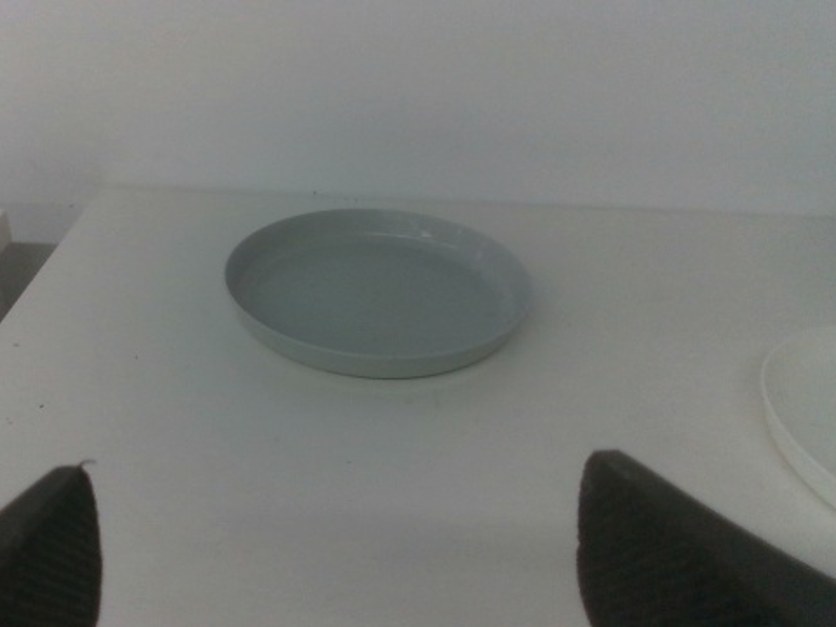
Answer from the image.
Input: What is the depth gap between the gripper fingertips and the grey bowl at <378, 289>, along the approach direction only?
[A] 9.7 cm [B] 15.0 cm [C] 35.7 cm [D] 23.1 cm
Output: C
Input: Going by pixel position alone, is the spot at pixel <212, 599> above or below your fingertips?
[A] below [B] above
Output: A
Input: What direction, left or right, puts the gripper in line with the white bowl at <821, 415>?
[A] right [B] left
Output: A
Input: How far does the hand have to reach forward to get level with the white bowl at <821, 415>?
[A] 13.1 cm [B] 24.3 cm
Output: B
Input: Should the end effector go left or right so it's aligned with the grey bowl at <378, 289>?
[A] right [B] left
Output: A
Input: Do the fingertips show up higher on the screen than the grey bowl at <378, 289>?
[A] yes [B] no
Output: B
